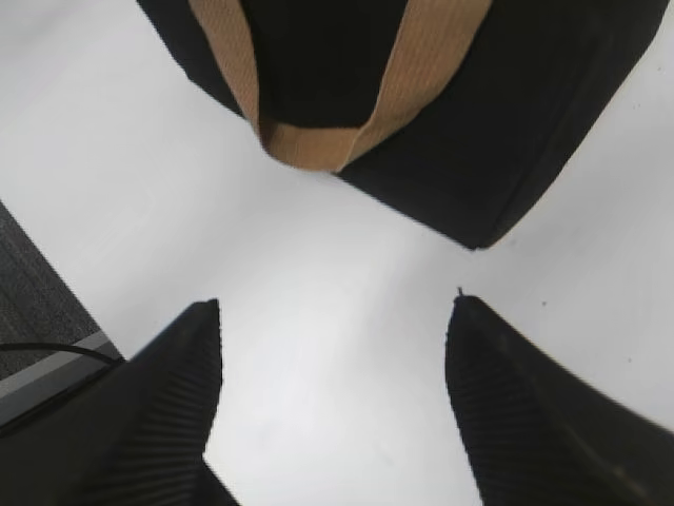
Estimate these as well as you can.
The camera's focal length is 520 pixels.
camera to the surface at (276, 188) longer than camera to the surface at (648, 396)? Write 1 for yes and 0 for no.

1

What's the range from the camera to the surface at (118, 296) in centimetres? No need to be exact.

35

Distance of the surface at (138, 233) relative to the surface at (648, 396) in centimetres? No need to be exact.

32

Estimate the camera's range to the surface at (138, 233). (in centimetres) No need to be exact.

35

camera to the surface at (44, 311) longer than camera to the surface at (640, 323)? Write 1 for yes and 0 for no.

1

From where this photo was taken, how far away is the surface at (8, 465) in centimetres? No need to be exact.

6

